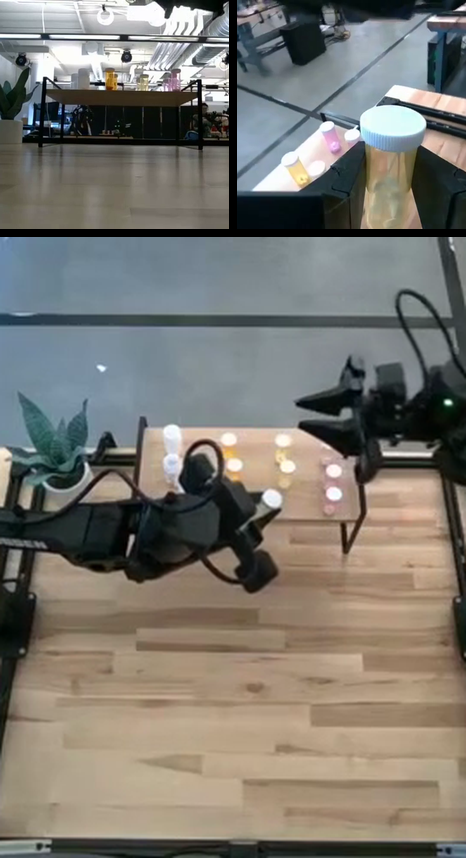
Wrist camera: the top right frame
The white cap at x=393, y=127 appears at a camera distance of 0.084 m.
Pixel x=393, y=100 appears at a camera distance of 0.716 m.
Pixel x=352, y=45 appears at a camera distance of 3.711 m.
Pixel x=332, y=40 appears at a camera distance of 4.114 m.
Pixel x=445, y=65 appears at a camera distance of 1.648 m.
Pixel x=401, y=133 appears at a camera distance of 0.081 m.
